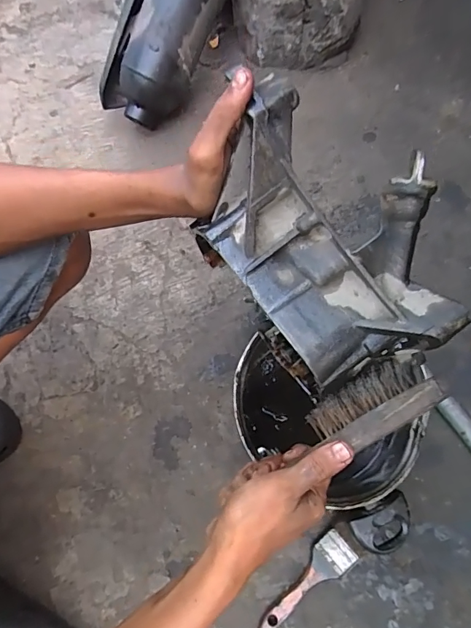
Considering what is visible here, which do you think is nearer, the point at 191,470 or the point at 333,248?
the point at 333,248

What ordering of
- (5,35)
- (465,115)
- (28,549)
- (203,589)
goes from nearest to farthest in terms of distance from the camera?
(203,589) < (28,549) < (465,115) < (5,35)

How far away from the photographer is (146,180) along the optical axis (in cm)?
34.3

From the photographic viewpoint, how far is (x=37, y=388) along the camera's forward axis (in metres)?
0.642

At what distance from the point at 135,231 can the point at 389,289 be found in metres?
0.503

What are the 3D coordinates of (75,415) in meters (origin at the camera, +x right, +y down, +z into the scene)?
(-0.229, 0.145, 0.633)

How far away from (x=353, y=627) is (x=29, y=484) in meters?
0.453

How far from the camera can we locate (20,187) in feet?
1.102

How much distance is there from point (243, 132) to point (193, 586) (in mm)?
321

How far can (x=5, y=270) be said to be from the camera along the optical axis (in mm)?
391

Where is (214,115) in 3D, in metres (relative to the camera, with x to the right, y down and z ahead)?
(-0.014, -0.132, 0.303)

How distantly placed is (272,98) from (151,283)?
0.435 meters

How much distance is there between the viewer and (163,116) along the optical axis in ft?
2.516

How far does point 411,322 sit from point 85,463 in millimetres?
488

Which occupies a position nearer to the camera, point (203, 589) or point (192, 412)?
point (203, 589)

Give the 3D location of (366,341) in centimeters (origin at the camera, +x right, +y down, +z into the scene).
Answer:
(9.5, 2.0, 32.6)

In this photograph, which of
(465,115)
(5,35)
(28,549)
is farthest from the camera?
(5,35)

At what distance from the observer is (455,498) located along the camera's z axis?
1.918 feet

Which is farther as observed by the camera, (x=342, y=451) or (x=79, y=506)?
(x=79, y=506)

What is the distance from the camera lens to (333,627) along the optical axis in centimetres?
54.2

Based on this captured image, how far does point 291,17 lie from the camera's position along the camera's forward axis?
73.5 centimetres

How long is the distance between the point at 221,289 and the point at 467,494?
43.8 centimetres

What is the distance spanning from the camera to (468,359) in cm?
65.9
